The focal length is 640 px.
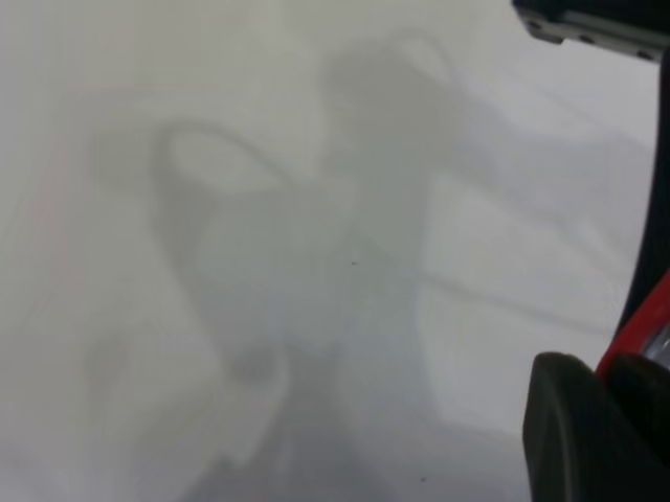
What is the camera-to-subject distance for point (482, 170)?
1.126 feet

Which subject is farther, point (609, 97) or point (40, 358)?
point (609, 97)

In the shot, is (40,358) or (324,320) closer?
(40,358)

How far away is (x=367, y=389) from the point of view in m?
0.256

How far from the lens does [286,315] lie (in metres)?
0.252

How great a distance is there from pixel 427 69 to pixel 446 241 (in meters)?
0.107

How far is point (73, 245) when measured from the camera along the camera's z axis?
223 mm

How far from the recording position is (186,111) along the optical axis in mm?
268

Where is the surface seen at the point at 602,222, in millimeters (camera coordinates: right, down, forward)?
(151, -21, 374)

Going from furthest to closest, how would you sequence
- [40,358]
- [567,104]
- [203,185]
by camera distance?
1. [567,104]
2. [203,185]
3. [40,358]

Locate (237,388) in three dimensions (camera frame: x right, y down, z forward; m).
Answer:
(-0.038, 0.047, 0.231)

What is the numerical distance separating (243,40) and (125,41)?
5.5 centimetres

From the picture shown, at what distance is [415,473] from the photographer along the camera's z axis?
24.9 cm

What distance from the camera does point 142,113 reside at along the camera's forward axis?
0.841 feet

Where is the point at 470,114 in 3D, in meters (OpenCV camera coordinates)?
(0.071, -0.080, 0.358)

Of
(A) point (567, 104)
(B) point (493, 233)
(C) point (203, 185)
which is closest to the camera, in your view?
(C) point (203, 185)

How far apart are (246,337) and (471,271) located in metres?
0.123

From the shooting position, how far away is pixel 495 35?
0.402m

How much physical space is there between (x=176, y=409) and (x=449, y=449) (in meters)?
0.112

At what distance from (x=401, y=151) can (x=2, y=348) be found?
19.8 cm

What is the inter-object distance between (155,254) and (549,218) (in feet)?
0.713

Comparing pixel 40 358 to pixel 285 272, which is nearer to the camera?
pixel 40 358

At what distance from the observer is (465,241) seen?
0.317 m
